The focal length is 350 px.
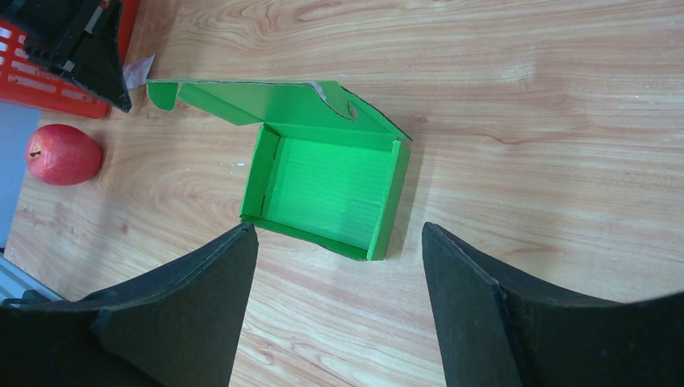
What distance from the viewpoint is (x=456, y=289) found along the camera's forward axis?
10.2cm

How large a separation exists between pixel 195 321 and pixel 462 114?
207mm

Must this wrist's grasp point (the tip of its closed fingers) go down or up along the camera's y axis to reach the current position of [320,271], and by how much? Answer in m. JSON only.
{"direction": "down", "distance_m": 0.044}

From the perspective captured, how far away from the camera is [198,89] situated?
210mm

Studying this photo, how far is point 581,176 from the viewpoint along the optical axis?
194 mm

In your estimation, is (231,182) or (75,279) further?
(75,279)

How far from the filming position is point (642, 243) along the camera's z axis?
17.6cm

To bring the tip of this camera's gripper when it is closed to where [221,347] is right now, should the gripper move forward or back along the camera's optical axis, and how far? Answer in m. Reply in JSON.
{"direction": "back", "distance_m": 0.042}

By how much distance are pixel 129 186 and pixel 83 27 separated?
18.0 cm

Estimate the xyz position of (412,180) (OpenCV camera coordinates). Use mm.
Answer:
(52, -8, 243)

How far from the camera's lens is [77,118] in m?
0.526

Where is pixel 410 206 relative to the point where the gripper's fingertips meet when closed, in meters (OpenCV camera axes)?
(0.056, -0.007, 0.092)

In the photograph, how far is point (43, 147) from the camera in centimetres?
41.4

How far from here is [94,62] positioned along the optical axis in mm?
360

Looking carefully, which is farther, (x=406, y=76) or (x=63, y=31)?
(x=63, y=31)

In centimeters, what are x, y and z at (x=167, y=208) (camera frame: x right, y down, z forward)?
(-18.8, 1.8, 37.9)

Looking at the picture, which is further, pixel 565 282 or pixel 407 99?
pixel 407 99

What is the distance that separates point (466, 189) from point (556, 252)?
0.202ft

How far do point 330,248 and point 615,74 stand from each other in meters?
0.200

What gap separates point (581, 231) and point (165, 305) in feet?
0.679

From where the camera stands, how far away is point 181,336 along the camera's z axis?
80 mm

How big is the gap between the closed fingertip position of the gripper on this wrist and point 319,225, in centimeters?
12.6

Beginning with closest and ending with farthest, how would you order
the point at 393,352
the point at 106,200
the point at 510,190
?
the point at 510,190
the point at 393,352
the point at 106,200

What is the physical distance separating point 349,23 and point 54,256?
1.721 ft

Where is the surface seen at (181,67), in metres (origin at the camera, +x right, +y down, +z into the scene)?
(-0.187, -0.148, 0.408)

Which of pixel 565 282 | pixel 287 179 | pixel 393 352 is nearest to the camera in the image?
pixel 565 282

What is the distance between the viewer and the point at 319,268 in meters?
0.270
